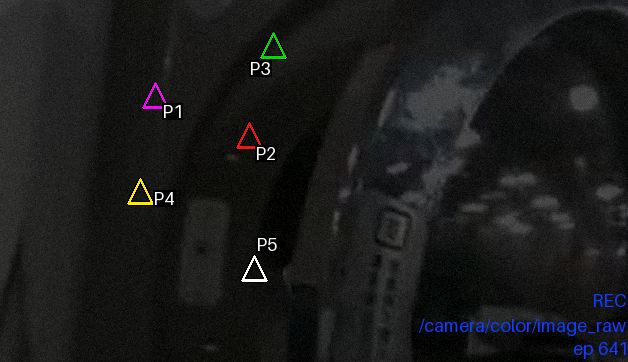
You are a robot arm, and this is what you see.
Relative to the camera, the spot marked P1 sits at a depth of 528 mm.
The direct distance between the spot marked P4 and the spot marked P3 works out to 155 mm.
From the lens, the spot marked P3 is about 571 mm away.
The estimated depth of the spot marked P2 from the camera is 558 mm.
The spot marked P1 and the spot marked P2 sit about 80 mm from each other.
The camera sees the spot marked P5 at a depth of 556 mm.
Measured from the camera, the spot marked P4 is 519 mm away.
